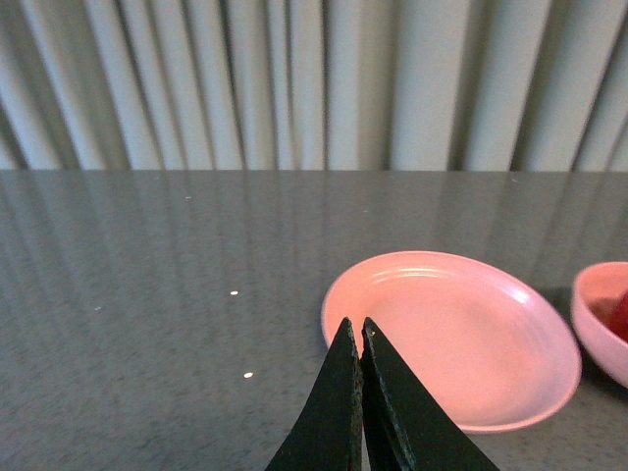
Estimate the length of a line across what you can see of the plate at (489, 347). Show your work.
Real size ≈ 19.6 cm
Opposite edges: (351, 268), (566, 402)
Apparent size = √((566 - 351)² + (402 - 268)²) = 253 px
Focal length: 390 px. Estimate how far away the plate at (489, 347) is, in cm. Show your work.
Depth = focal length × real size / apparent size = 390 × 19.6 / 253 = 30.2 cm
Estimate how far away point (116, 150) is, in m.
0.687
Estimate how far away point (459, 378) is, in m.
0.299
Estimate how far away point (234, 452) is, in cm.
25.1
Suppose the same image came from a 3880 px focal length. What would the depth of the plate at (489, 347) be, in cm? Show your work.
Depth = focal length × real size / apparent size = 3880 × 19.6 / 253 = 300.6 cm
